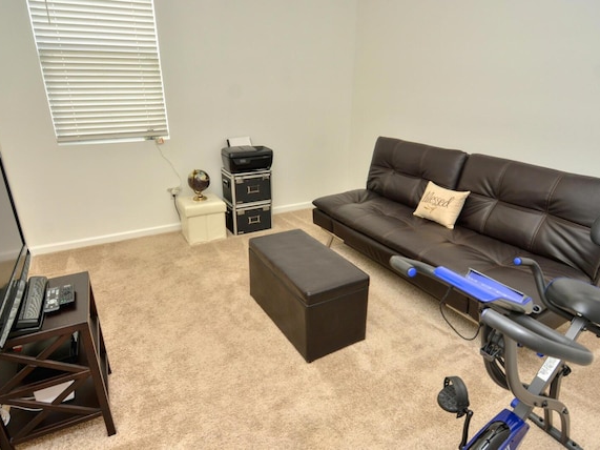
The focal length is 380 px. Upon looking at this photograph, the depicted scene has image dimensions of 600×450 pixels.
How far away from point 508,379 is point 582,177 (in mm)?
1728

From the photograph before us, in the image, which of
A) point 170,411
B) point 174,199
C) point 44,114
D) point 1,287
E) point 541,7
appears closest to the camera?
point 1,287

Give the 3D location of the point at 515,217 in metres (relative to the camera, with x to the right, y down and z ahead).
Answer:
(1.42, -0.05, 2.46)

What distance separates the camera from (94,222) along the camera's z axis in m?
3.37

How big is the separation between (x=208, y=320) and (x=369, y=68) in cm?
300

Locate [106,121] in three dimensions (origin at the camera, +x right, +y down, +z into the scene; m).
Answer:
(-1.63, -0.87, 3.18)

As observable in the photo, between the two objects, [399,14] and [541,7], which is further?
[399,14]

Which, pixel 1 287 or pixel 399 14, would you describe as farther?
pixel 399 14

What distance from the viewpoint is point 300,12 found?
3.65 meters

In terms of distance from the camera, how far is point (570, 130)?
2445 mm

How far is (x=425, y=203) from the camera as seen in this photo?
292cm

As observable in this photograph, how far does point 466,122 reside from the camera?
10.1ft

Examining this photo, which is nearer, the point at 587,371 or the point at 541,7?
the point at 587,371

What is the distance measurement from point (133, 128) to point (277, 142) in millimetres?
1392

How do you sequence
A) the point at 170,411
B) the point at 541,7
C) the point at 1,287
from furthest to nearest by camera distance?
the point at 541,7, the point at 170,411, the point at 1,287

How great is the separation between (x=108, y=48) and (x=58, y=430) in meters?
2.73

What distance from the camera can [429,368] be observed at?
1.99 metres

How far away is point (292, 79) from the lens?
384 cm

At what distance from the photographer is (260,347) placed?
214 centimetres

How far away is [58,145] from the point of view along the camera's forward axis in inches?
121

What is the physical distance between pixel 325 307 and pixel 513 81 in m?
2.16

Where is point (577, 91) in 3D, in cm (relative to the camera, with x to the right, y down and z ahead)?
(176, -85, 237)

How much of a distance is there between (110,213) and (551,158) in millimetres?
3562
